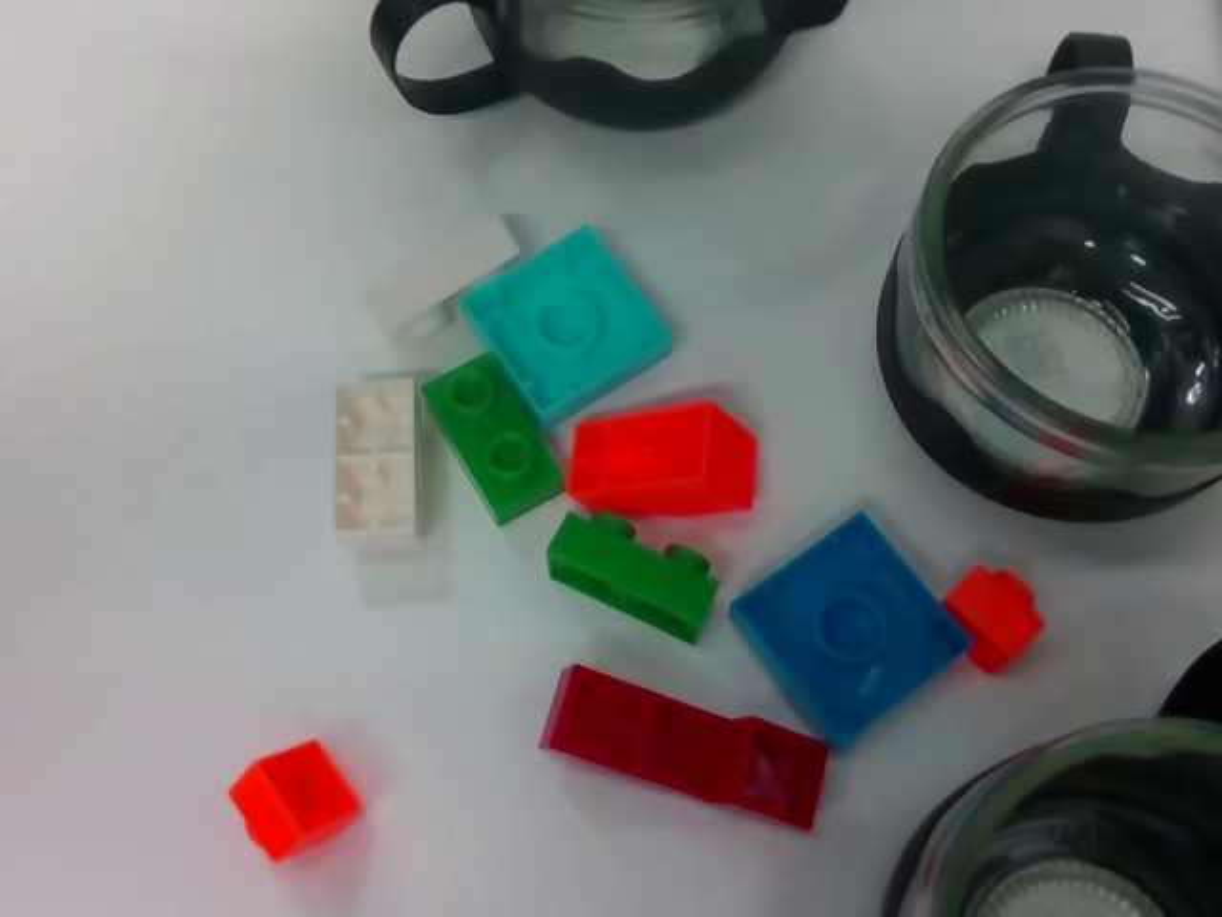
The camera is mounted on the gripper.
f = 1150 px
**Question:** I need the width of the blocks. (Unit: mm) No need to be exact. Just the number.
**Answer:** 13

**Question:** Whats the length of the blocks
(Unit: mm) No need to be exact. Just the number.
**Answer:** 32

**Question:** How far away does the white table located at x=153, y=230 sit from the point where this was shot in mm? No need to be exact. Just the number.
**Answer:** 252

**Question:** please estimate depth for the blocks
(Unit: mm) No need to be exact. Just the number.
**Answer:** 212

